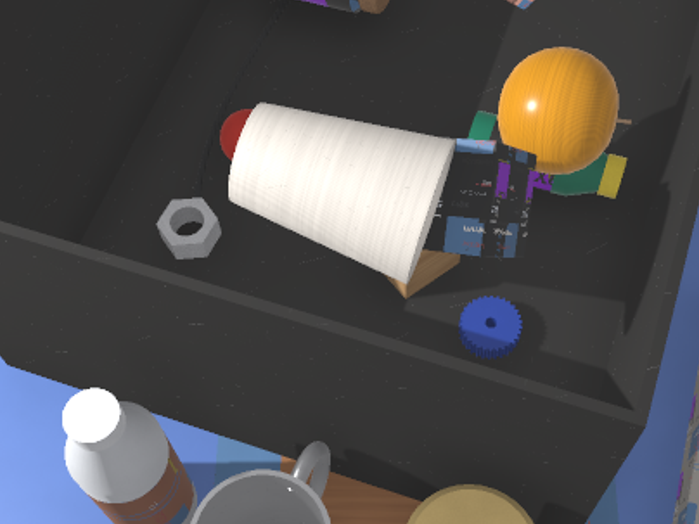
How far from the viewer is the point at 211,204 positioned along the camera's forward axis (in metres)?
0.769

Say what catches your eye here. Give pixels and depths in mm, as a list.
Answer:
- nut (185, 215): 754 mm

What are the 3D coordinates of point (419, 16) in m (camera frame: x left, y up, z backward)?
(-0.058, 0.201, -0.853)

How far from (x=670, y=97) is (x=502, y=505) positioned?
40.4cm

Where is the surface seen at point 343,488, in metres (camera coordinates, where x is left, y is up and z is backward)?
(0.004, -0.148, -0.660)

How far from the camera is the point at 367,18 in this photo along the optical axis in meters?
0.854

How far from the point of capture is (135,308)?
533 millimetres

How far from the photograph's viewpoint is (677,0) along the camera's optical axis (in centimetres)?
85.1

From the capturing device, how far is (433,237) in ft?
1.953

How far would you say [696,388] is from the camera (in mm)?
679

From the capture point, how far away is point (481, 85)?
81.5 centimetres

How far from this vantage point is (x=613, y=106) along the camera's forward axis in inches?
26.34

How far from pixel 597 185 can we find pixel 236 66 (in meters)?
0.304
